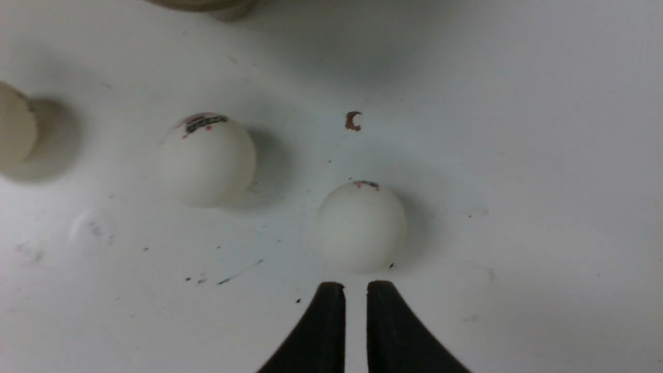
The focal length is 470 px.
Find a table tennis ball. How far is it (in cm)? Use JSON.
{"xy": [360, 219], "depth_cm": 19.4}
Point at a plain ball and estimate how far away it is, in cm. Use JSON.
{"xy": [17, 115], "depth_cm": 18.9}
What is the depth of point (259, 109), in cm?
22.7
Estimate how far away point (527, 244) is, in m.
0.23
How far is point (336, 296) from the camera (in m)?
0.10
